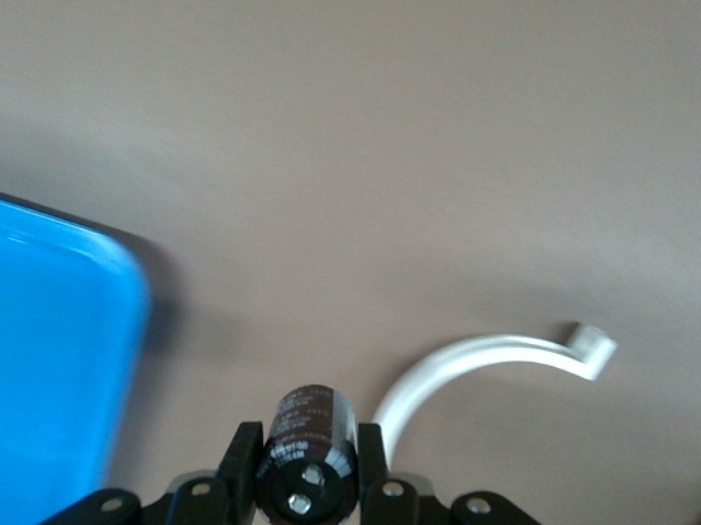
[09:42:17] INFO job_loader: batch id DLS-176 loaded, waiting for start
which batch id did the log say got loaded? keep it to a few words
batch DLS-176
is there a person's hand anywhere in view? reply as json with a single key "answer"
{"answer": "no"}
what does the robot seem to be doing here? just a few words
gripping a small dark cylinder
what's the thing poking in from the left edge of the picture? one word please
tray
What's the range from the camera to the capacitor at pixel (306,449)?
From the look of it, the capacitor at pixel (306,449) is 5.0 inches from the camera.
